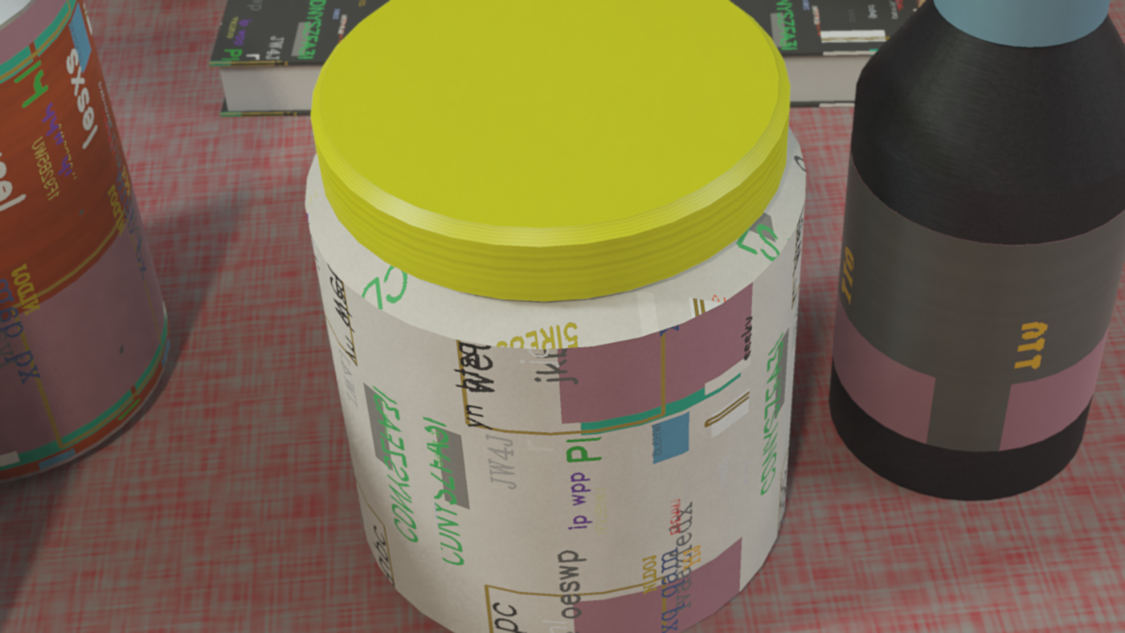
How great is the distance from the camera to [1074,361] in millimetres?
341

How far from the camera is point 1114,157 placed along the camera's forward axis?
0.309 meters

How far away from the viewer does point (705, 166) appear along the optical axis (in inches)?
10.84

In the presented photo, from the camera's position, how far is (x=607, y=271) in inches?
10.68

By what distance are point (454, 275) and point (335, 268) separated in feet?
0.088

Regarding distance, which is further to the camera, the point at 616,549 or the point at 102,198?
the point at 102,198

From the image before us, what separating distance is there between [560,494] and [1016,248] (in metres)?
0.092

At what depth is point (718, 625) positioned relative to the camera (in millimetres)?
342

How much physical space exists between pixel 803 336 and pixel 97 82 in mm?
161

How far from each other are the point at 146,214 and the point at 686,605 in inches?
7.22

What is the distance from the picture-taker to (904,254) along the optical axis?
1.070 ft

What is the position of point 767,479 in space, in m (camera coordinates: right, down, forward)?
(0.037, 0.030, 0.328)

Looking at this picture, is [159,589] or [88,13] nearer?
[159,589]

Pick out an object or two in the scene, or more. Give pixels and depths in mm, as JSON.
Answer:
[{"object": "jar", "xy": [562, 303], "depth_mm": 277}]

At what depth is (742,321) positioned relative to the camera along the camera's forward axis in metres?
0.289

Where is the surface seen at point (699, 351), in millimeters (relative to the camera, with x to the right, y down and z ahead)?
(22, 6, 286)

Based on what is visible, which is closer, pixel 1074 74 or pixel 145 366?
pixel 1074 74

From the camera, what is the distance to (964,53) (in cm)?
30.6
